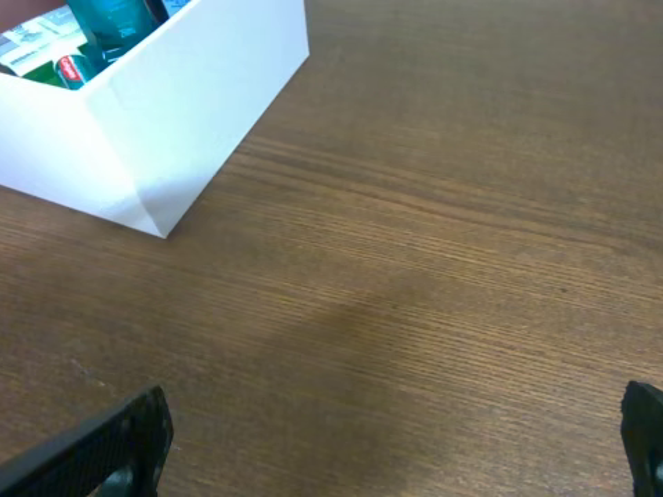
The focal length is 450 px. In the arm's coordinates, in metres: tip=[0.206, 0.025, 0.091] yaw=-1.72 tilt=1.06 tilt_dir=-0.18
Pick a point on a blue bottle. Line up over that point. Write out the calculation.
Blue bottle: at (118, 21)
Spot straight below the gripper: (373, 485)
Error right in the image ≈ -0.159 m
Error up in the image ≈ 0.235 m
Image right, in the arm's axes = (cos(yaw), sin(yaw)) = (cos(-1.72), sin(-1.72)) = (-0.149, -0.989)
Image up, in the arm's axes = (-sin(yaw), cos(yaw)) = (0.989, -0.149)
Move = error right × image right + error up × image up = -0.159 × (-0.149, -0.989) + 0.235 × (0.989, -0.149) = (0.256, 0.122) m
Target = tip + move = (0.206, 0.025) + (0.256, 0.122) = (0.462, 0.147) m
Distance to move = √(0.256² + 0.122²) = 0.284 m
Already lined up (within 0.02 m)? 0.284 ≥ 0.02, so no
